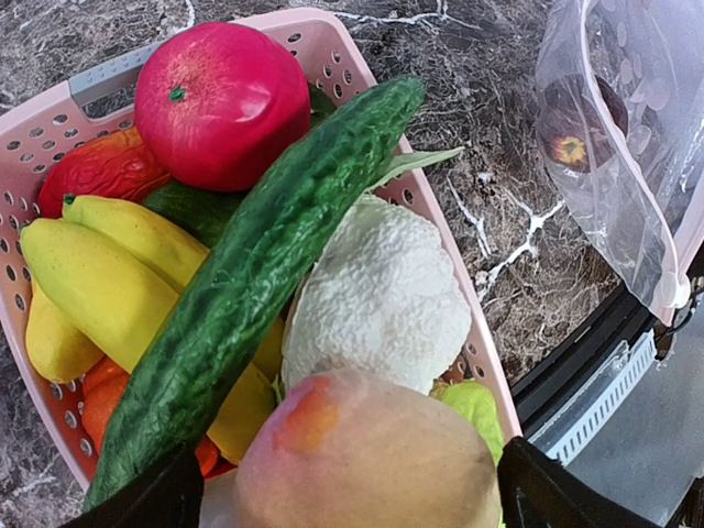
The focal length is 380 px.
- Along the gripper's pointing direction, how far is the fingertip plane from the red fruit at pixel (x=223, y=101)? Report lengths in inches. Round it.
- 3 in
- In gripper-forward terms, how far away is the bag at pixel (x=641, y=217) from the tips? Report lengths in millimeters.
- 62 mm
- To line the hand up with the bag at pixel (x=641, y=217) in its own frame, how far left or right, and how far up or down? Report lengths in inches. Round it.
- 5 in to the right, 2 in up
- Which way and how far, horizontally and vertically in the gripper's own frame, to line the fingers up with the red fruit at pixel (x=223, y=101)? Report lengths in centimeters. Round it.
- 5 cm to the left, 9 cm up
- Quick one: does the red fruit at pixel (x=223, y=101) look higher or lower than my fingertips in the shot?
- higher
